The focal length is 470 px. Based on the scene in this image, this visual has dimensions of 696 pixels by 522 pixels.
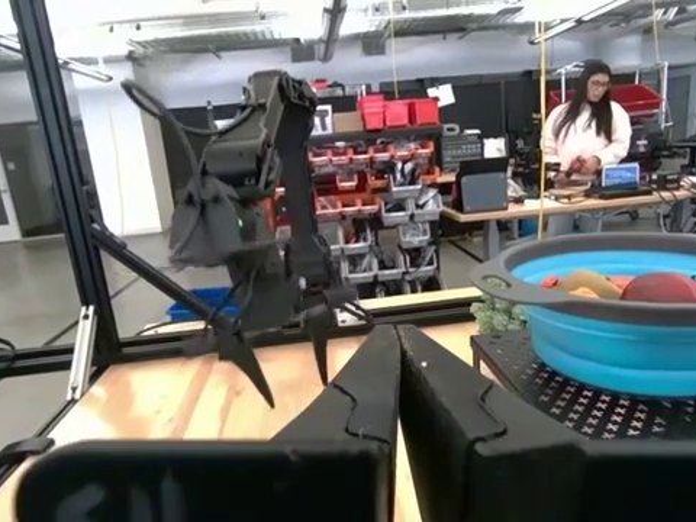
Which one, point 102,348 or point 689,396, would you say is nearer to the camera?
point 689,396

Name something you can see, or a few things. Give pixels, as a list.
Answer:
- person [587,122]

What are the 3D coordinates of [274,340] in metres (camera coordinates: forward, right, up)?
(0.812, -0.127, -0.137)

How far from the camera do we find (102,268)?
768 millimetres

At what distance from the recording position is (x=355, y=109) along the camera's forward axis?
2527 mm

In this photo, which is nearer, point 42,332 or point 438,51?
point 42,332

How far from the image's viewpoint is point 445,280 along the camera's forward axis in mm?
3605

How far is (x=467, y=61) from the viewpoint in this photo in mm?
5122

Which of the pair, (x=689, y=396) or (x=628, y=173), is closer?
(x=689, y=396)

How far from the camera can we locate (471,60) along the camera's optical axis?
512.2 cm

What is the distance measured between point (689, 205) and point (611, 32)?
11.248ft

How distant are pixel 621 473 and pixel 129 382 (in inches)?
31.45

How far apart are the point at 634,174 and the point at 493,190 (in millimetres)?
918

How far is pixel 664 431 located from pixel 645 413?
0.018 meters

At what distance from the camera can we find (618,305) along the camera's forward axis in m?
0.270

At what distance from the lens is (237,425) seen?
58.1cm

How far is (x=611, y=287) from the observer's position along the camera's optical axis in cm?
34.2

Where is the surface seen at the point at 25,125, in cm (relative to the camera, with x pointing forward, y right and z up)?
(491.5, -340.5, 143.0)
